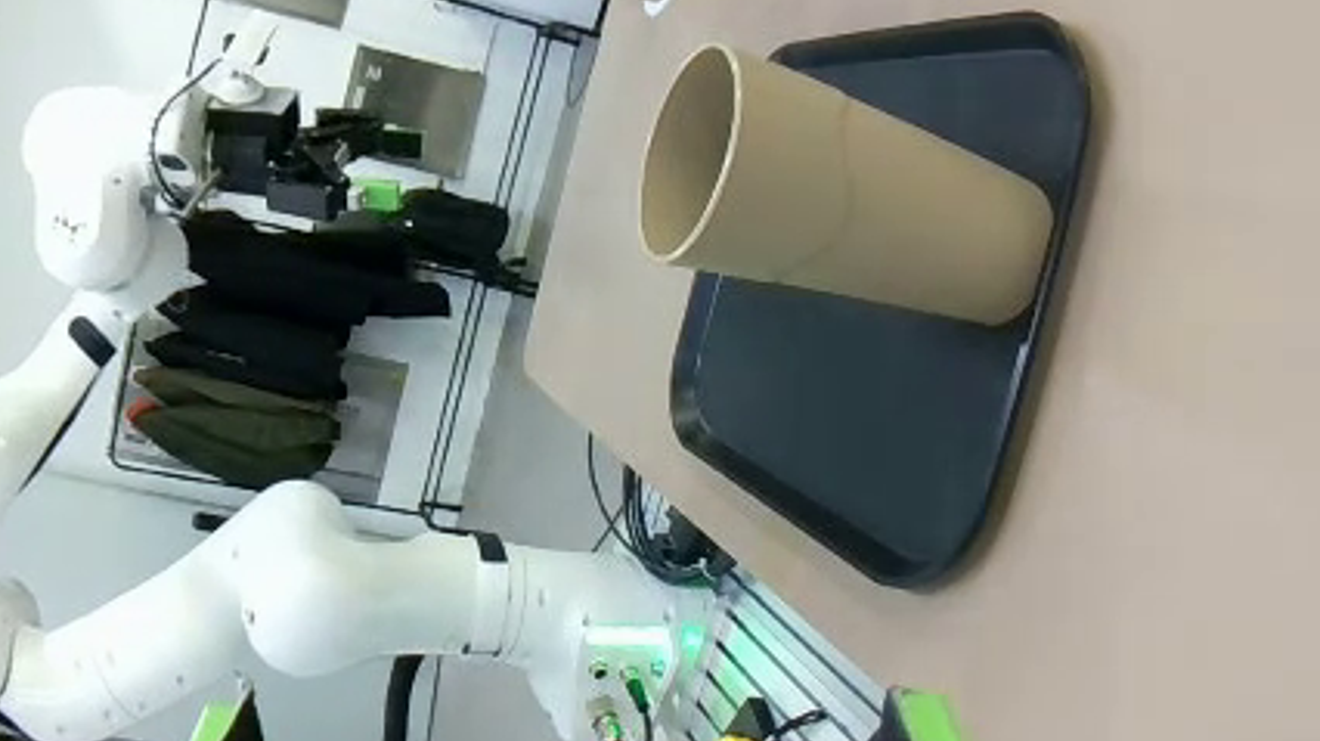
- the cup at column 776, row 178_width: 7.3 centimeters
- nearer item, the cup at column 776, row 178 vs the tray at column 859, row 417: The cup
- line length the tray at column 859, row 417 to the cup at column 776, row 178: 20.8 centimeters
